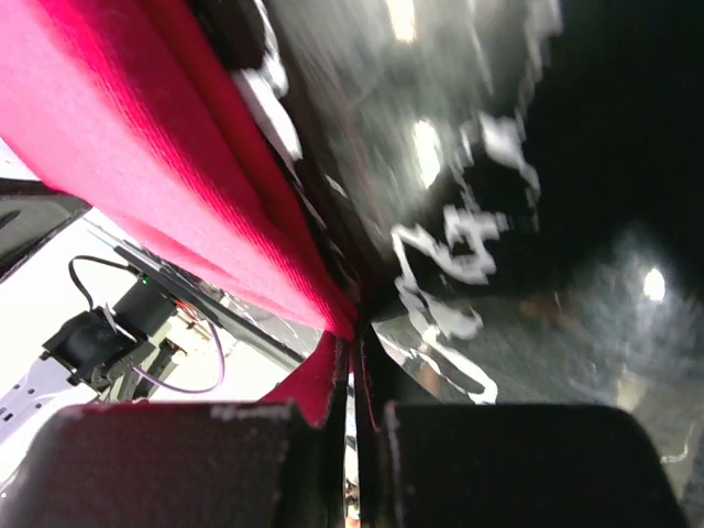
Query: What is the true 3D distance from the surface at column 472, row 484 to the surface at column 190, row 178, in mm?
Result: About 74mm, straight-line.
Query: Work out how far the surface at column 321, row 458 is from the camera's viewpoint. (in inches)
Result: It's roughly 1.8in from the lens.
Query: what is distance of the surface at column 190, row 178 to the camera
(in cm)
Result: 8.3cm.
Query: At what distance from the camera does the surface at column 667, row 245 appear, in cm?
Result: The depth is 4.9cm.
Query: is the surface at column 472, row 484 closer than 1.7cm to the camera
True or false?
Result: False.
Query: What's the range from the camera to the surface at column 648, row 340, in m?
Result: The depth is 0.065m.
